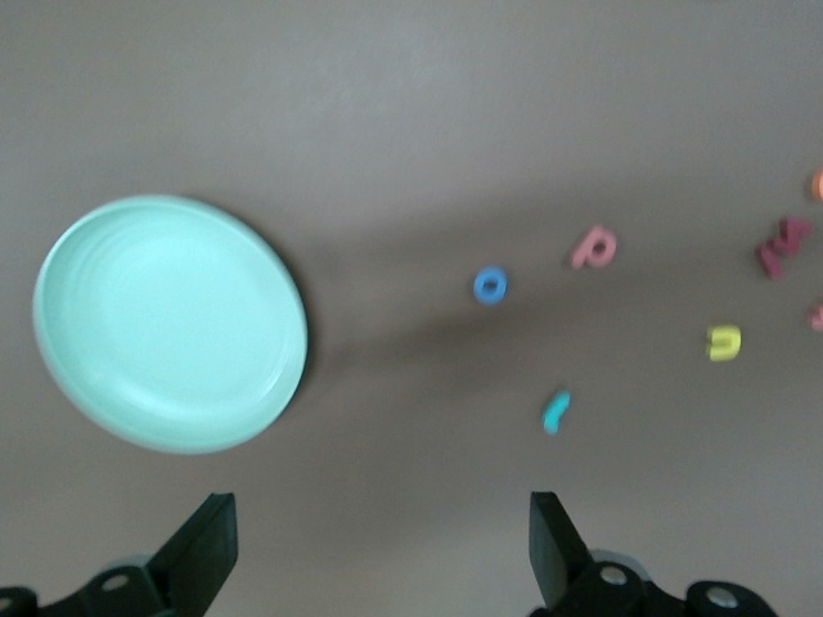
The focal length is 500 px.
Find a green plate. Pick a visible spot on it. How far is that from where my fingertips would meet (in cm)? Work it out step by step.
Where the fingertips would meet: at (384, 502), depth ~ 16.4 cm
Green plate: at (172, 333), depth ~ 38.8 cm
Forward = object depth - fingertip depth = 38.8 - 16.4 = 22.4 cm
Right of the fingertips ~ -17.9 cm
Down from the fingertips ~ -4.7 cm
Total distance = sqrt(forward**2 + right**2 + down**2) = sqrt(22.4**2 + (-17.9)**2 + (-4.7)**2) = 29.1 cm
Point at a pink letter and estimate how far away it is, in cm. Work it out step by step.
Location: (596, 251)
Edges: (586, 263), (611, 231)
Size in pixels = sqrt((611 - 586)**2 + (263 - 231)**2) = 41 px
True size ~ 2.9 cm
Distance = focal length * true size / size in pixels = 500 * 2.9 / 41 = 35.4 cm
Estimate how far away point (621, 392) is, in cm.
41.5
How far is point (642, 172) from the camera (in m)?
0.362
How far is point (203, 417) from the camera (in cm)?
40.4
